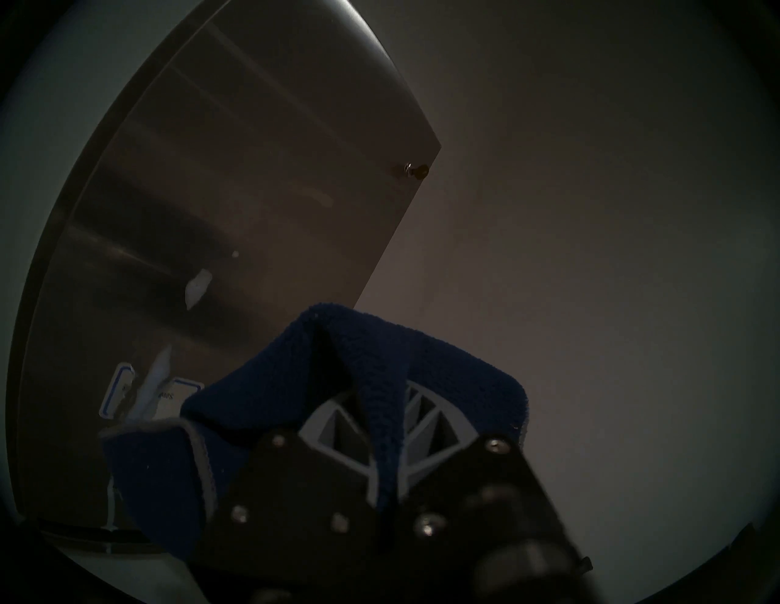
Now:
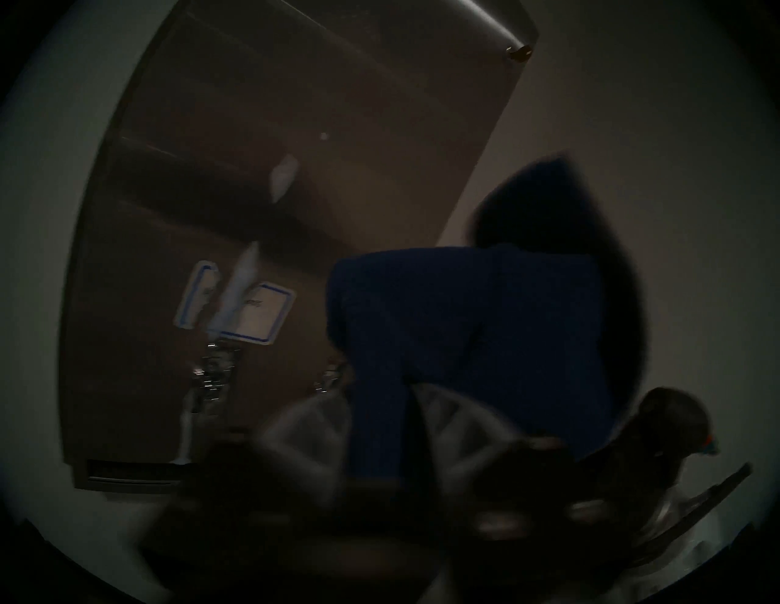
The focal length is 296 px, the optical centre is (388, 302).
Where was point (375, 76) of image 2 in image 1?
[284, 200]
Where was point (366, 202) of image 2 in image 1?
[275, 303]
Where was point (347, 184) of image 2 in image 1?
[257, 290]
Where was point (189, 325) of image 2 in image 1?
[110, 416]
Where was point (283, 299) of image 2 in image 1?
[193, 390]
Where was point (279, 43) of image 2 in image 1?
[196, 174]
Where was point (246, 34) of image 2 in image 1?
[166, 167]
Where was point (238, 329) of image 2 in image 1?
[153, 418]
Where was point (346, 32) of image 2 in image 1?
[258, 163]
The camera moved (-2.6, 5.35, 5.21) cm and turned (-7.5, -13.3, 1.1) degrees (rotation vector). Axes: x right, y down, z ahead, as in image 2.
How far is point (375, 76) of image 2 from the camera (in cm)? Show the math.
Same point in image 1: (284, 200)
Lens distortion: too large to triangulate
Depth ≈ 22.4 cm
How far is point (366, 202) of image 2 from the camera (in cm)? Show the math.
Same point in image 1: (275, 303)
Lens distortion: small
Corrected for the turn = (275, 303) rotated by (7.5, 13.3, -1.1) degrees = (348, 266)
Shift in y = 266 - 202 = 64 px
Pixels from centre = 266 - 302 = -36 px
Depth = (focal length · move down - pixels from centre · move ahead) / shift = (296 · 5.35 - (-36) · 5.21) / 64 = (1583.6 - (-187.56)) / 64 = 1771.16 / 64 = 27.7 cm
